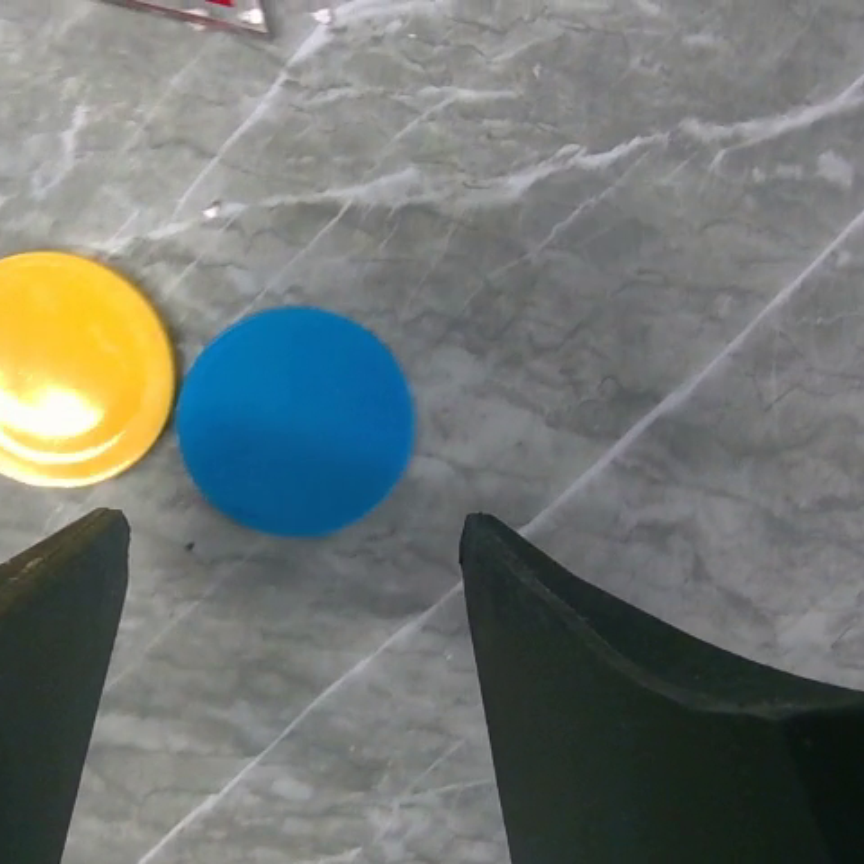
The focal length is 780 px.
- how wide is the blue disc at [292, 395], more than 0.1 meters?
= No
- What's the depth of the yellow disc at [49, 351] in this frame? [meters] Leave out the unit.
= 0.160
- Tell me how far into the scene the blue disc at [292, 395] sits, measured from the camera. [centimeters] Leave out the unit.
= 16.4
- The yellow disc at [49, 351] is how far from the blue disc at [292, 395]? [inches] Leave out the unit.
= 2.0
